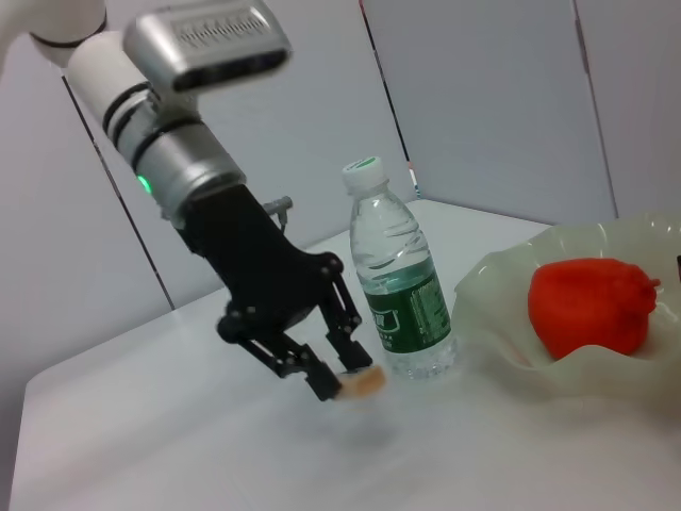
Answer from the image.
**Question:** Let me know the depth of the eraser @ [364, 384].
**Answer:** 15.7 inches

**Question:** Find the depth of point [154, 270].
**Answer:** 34.7 inches

**Question:** If you measured straight from the upright bottle @ [399, 277] to the eraser @ [364, 384] with a ruler, what would you get?
**Answer:** 4.2 inches

**Question:** Please tell me whether point [364, 122] or the upright bottle @ [399, 277] is farther from the camera.
**Answer:** point [364, 122]

**Question:** So how far is point [541, 137] from point [219, 372]?
**Answer:** 16.2 inches

**Question:** Please determine how far apart point [132, 157] and point [321, 141] are.
**Answer:** 22.0 inches

